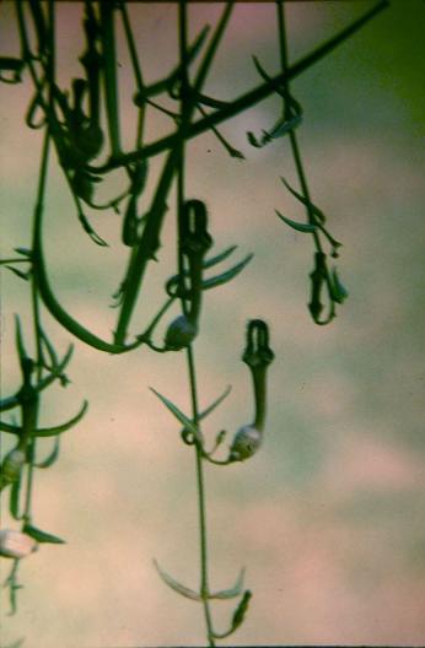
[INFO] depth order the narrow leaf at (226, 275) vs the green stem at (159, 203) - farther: The narrow leaf
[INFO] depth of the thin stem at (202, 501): 9.9 inches
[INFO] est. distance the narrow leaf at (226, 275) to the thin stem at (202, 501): 2.0 inches
